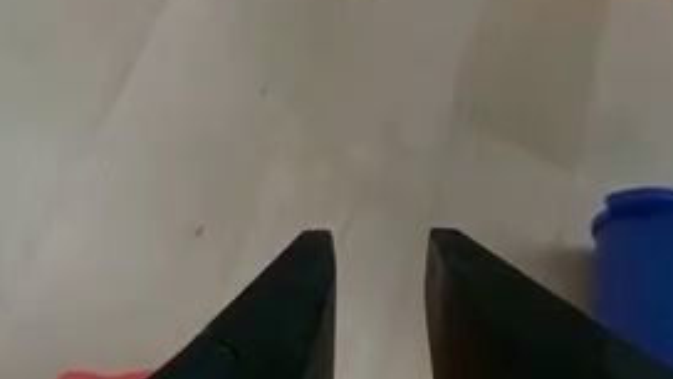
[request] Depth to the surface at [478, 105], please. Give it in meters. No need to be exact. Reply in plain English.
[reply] The surface at [478, 105] is at a depth of 0.27 meters.
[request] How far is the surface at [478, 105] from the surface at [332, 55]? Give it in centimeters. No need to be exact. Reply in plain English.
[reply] The real-world distance between the surface at [478, 105] and the surface at [332, 55] is approximately 5 centimeters.
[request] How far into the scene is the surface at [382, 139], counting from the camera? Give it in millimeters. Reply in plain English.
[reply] In camera coordinates, the surface at [382, 139] has a depth of 249 millimeters.
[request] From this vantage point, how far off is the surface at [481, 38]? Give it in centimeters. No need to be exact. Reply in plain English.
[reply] In camera coordinates, the surface at [481, 38] has a depth of 28 centimeters.
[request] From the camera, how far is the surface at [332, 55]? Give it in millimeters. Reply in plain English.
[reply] The camera sees the surface at [332, 55] at a depth of 252 millimeters.
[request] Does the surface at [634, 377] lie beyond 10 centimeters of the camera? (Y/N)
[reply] N
